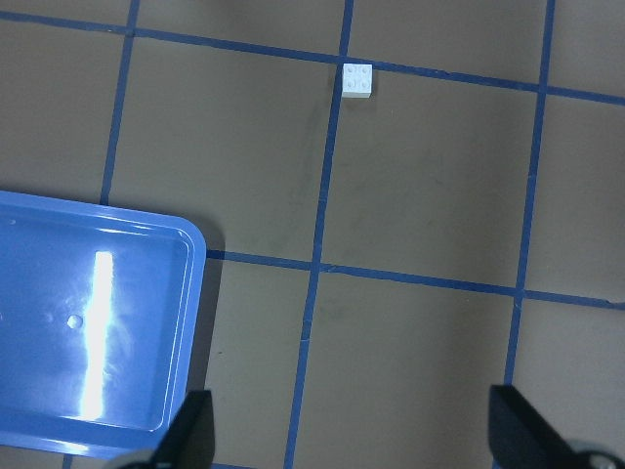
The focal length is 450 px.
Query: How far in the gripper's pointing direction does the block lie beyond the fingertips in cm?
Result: around 36.8 centimetres
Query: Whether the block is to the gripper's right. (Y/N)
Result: Y
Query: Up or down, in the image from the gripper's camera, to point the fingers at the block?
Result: up
